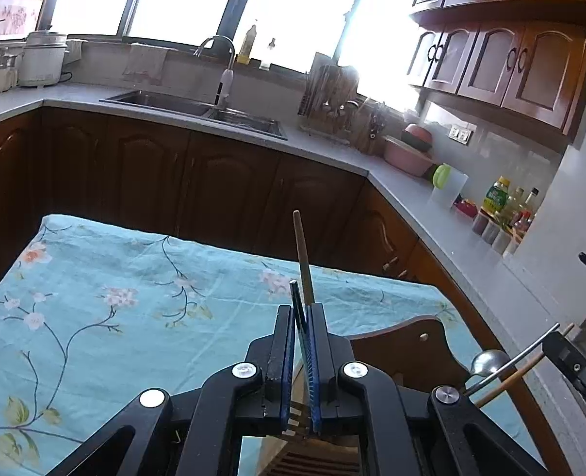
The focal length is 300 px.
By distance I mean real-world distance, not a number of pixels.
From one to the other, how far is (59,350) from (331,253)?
1211 millimetres

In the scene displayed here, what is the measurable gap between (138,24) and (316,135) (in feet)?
4.294

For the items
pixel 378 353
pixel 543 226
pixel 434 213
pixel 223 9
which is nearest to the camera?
pixel 378 353

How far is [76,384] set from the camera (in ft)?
0.686

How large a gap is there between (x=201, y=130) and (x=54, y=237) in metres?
0.765

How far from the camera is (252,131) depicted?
1.090 metres

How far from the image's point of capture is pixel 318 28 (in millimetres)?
1454

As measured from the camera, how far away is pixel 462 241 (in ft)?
2.660

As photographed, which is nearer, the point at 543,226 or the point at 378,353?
the point at 378,353

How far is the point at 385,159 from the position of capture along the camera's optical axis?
5.124 feet

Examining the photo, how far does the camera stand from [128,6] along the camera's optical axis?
1177 mm

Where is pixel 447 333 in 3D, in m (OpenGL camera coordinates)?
(0.281, -0.174, -0.475)

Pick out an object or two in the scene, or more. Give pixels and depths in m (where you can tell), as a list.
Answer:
- floral cloth (93, 307): 0.295 m
- slatted wooden utensil holder (311, 465): 0.166 m
- sink (195, 106): 1.315 m
- metal spoon (486, 363): 0.194 m
- wooden-handled utensil (302, 258)
- dark wooden board (404, 360): 0.191 m

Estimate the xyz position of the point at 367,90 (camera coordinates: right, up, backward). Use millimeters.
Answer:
(464, 921, -1664)

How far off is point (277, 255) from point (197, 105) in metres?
0.834

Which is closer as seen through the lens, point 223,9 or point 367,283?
point 367,283

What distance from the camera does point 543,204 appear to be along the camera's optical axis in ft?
2.198

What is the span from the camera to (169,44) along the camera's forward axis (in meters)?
1.346
